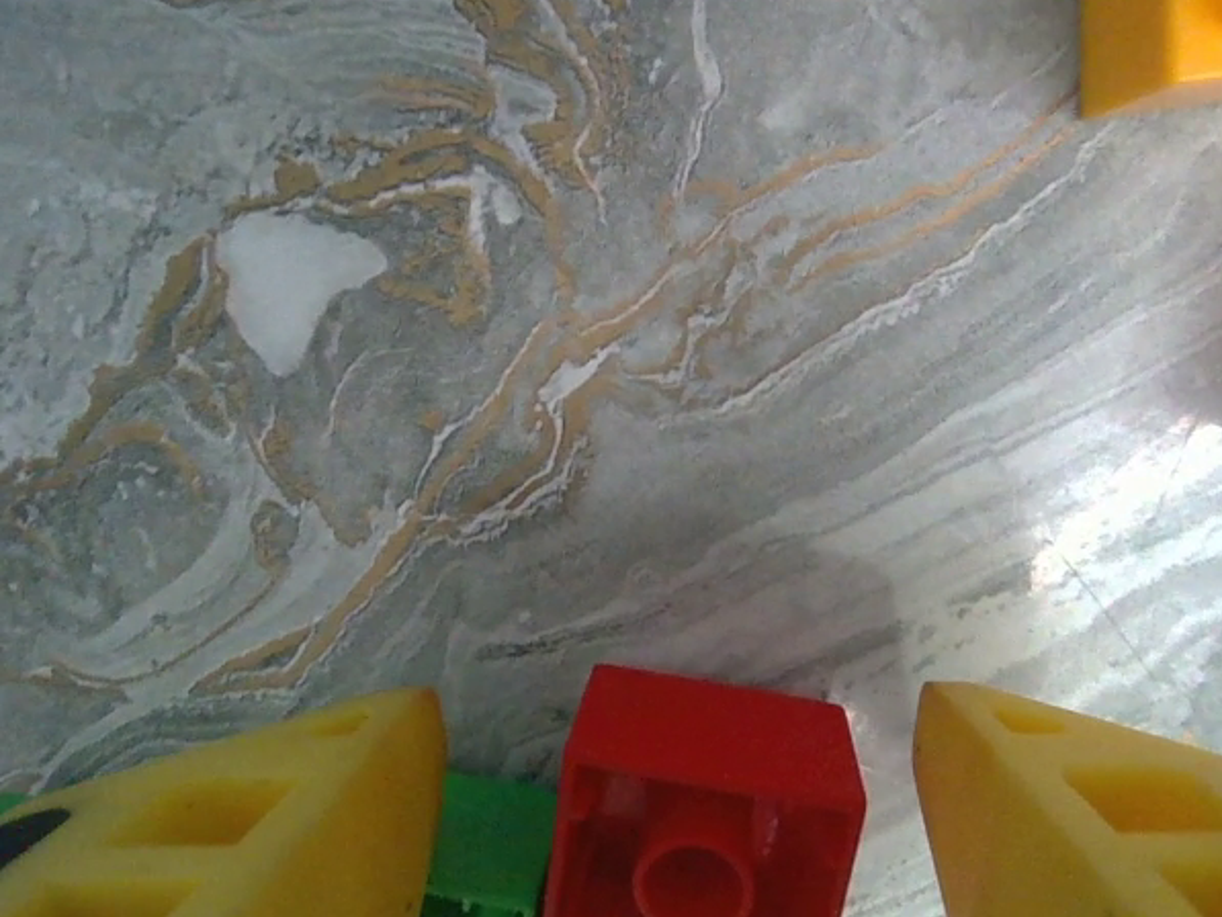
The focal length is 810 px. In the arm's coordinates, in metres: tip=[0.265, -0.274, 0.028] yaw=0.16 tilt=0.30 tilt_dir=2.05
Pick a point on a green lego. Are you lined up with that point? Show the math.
Green lego: pixel (498, 825)
Where the gripper would land: (676, 731)
Error right in the image ≈ -0.023 m
Error up in the image ≈ -0.017 m
Image right, in the arm's axes = (cos(yaw), sin(yaw)) = (cos(0.16), sin(0.16)) = (0.987, 0.159)
Image up, in the arm's axes = (-sin(yaw), cos(yaw)) = (-0.159, 0.987)
Move = error right * image right + error up * image up = -0.023 * (0.987, 0.159) + (-0.017) * (-0.159, 0.987) = (-0.020, -0.020) m
New position = tip + move = (0.265, -0.274) + (-0.020, -0.020) = (0.245, -0.294) m
Distance to move = sqrt((-0.020)^2 + (-0.020)^2) = 0.028 m
Lined up (within 0.02 m)? 0.028 >= 0.02, so no
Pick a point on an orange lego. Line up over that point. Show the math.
Orange lego: pixel (1194, 19)
Where the gripper would land: (676, 731)
Error right in the image ≈ 0.045 m
Error up in the image ≈ 0.074 m
Image right, in the arm's axes = (cos(yaw), sin(yaw)) = (cos(0.16), sin(0.16)) = (0.987, 0.159)
Image up, in the arm's axes = (-sin(yaw), cos(yaw)) = (-0.159, 0.987)
Move = error right * image right + error up * image up = 0.045 * (0.987, 0.159) + 0.074 * (-0.159, 0.987) = (0.033, 0.080) m
New position = tip + move = (0.265, -0.274) + (0.033, 0.080) = (0.298, -0.194) m
Distance to move = sqrt(0.033^2 + 0.080^2) = 0.087 m
Lined up before moving (within 0.02 m)? 0.087 >= 0.02, so no
